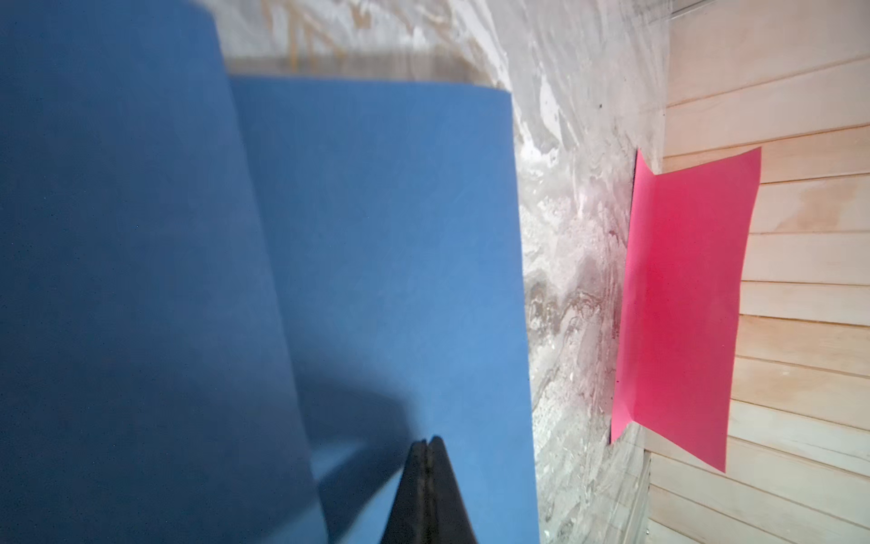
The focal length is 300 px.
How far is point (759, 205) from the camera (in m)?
0.437
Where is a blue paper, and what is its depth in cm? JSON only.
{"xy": [382, 165], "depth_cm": 8.0}
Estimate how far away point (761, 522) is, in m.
0.506
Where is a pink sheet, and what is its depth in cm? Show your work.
Location: (693, 205)
Opposite edges: (665, 437), (698, 165)
Span in pixels = √((698 − 665)² + (437 − 165)²) = 274 px
Physical span ≈ 27.8 cm
Depth = focal length × physical span ÷ span in pixels = 300 × 27.8 ÷ 274 = 30.4 cm
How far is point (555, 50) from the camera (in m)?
0.158
